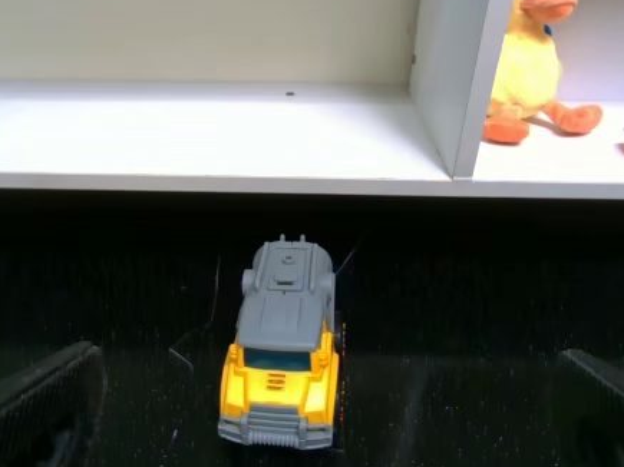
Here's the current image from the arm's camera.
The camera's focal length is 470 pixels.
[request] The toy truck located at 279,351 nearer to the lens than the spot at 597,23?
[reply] Yes
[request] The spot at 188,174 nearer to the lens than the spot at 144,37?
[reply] Yes
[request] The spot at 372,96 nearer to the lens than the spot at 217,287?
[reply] No
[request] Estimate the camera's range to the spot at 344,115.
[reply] Looks like 38.5cm.
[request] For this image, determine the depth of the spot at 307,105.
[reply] I'd say 40.3cm.
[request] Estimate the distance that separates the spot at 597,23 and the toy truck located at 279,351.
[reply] Roughly 37.8cm in a straight line.
